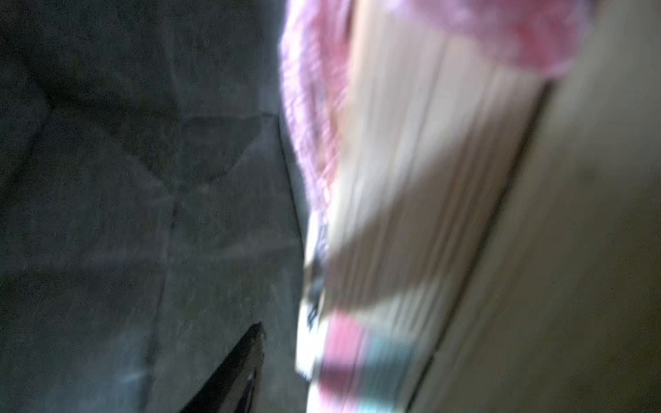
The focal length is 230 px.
[request] What distance is the spot at <174, 385> from the camera at in cm? A rough figure will do. Spell it out.
[reply] eleven centimetres
[request] The spot at <180, 212> is how far from the spot at <192, 381> in cm? A rough figure will do. Spell it out.
[reply] ten centimetres
[request] how far away is the spot at <266, 373> from the camera in this shot
Report lengths in cm. A rough figure will do. Spell it out.
[reply] thirteen centimetres
[request] Which of the spot at <180, 212> and the spot at <192, 381> is at the greater distance from the camera?
[reply] the spot at <180, 212>
[request] How far is the spot at <174, 385> away from the spot at <224, 317> in cm? A rough figure will do. Spell it out.
[reply] four centimetres
[request] When you look at this photo, can you tell me which of the two, the spot at <224, 317> or the spot at <195, 218>, is positioned farther away from the camera that took it?
[reply] the spot at <195, 218>
